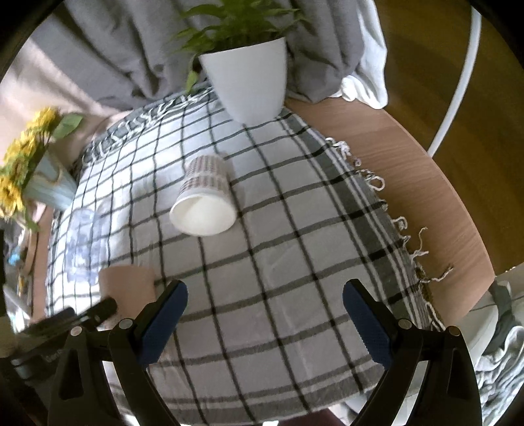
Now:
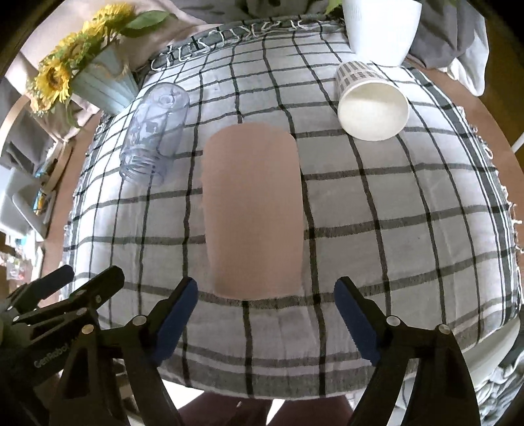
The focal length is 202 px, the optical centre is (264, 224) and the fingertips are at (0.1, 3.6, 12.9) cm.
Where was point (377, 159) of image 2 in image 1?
[216, 252]
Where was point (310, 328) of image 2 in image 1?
[181, 381]
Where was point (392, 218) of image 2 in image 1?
[228, 303]
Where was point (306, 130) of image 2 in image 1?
[168, 236]
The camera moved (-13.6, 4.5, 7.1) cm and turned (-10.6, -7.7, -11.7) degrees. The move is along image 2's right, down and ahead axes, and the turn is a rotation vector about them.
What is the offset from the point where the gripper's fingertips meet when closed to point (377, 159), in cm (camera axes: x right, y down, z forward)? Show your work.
In image 1: (216, 252)
Lens distortion: too large to triangulate
Estimated depth ≈ 16.9 cm
Right of the camera ≈ 11.1 cm
Down from the camera ≈ -6.5 cm
From the fingertips = (right, down, depth) − fingertips = (11.1, -6.5, 16.9) − (0.1, 3.6, 12.9) = (11.0, -10.1, 4.0) cm
Between the fingers? no
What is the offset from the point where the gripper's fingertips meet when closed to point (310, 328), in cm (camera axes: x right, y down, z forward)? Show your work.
In image 1: (181, 381)
Lens distortion: too large to triangulate
Estimated depth ≈ 13.8 cm
Right of the camera ≈ 3.5 cm
Down from the camera ≈ 8.0 cm
From the fingertips = (right, down, depth) − fingertips = (3.5, 8.0, 13.8) − (0.1, 3.6, 12.9) = (3.4, 4.4, 0.9) cm
Between the fingers? no
